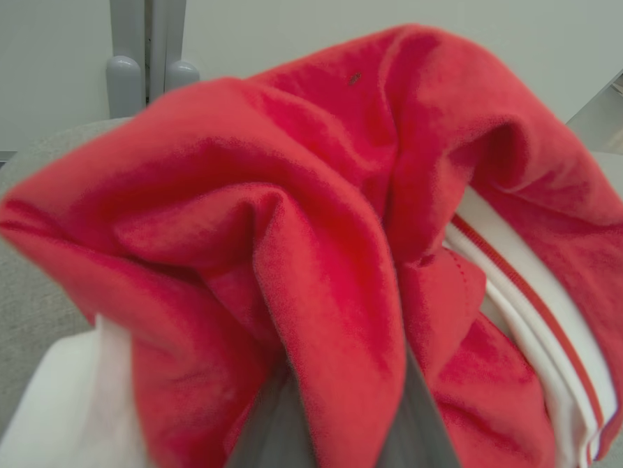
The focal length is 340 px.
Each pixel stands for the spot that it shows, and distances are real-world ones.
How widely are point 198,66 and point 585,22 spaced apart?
2.259 feet

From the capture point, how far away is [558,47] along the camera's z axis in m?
0.618

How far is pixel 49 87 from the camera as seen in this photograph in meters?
0.421

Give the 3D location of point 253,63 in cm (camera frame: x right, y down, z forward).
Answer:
(-8.1, -23.9, 47.9)

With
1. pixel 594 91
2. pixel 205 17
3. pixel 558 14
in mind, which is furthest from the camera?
pixel 594 91

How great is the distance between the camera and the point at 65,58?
400mm

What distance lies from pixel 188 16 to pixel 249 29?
7.5cm

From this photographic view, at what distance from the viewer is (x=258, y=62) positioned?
48.1 centimetres

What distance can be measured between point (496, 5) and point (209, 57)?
1.468 ft

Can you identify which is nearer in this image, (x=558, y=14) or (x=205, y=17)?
(x=205, y=17)

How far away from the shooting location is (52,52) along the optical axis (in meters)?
0.390

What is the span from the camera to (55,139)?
0.702 feet

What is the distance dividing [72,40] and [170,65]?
0.342ft

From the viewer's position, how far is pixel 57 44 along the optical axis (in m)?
0.385

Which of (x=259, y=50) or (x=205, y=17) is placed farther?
(x=259, y=50)

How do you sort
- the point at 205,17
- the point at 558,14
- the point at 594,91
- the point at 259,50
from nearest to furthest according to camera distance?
the point at 205,17
the point at 259,50
the point at 558,14
the point at 594,91

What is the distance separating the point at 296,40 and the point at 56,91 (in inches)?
12.26

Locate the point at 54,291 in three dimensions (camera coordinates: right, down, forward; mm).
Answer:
(-109, 24, 149)

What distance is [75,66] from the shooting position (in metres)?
0.410

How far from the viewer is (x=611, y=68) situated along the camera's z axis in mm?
713

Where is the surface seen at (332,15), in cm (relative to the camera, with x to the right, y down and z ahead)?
(2.9, -29.5, 45.5)

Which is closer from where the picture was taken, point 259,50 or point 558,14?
point 259,50

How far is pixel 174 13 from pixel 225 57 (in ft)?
0.258
